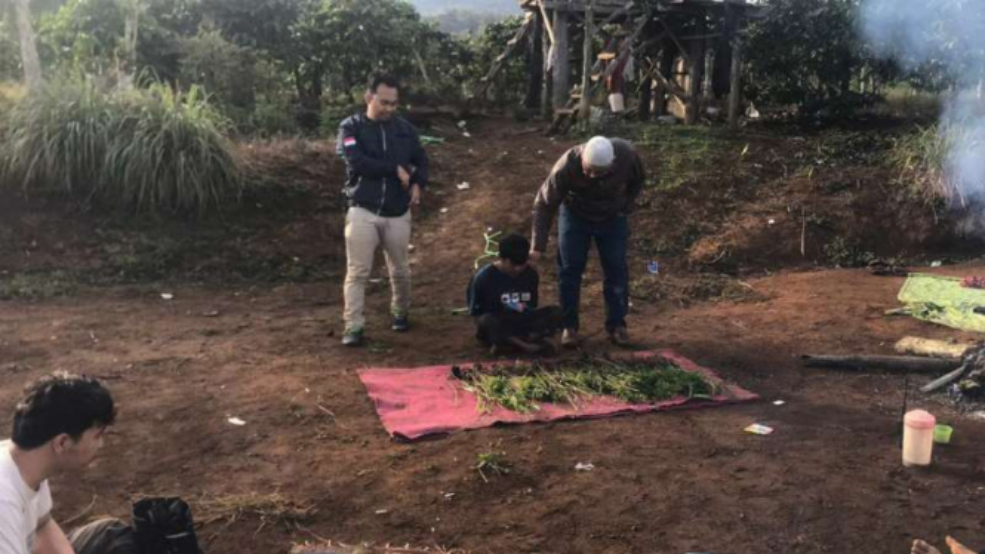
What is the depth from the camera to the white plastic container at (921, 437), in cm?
389.8
